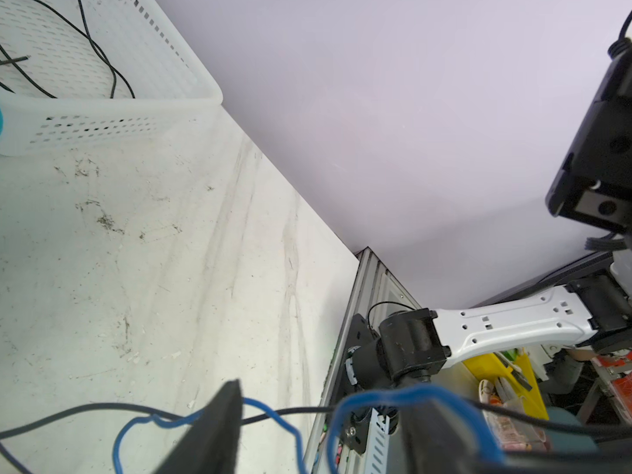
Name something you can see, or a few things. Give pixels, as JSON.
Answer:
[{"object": "black cable", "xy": [101, 407]}, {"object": "blue cable", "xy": [364, 396]}]

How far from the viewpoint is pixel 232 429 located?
8.7 centimetres

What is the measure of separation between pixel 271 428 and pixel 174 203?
11.26 inches

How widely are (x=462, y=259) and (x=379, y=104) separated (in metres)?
0.372

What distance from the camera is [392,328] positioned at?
40.0cm

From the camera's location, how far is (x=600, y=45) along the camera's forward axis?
1.447 feet

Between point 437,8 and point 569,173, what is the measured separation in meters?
0.497

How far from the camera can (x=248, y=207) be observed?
496 millimetres

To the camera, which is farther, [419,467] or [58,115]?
[58,115]

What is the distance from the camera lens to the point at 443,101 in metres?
0.537

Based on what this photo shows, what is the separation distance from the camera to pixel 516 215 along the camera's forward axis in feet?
1.935

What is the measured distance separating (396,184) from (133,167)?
480mm

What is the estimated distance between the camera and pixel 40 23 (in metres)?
0.382

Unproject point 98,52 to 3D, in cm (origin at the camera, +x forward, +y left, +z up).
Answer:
(42.7, 31.2, 24.9)

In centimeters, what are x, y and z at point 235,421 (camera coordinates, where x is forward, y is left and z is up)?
(8.9, 2.4, -5.1)

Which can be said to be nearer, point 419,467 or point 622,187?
point 419,467

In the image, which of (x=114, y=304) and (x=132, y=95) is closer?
(x=114, y=304)

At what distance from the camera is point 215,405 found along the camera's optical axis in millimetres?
83
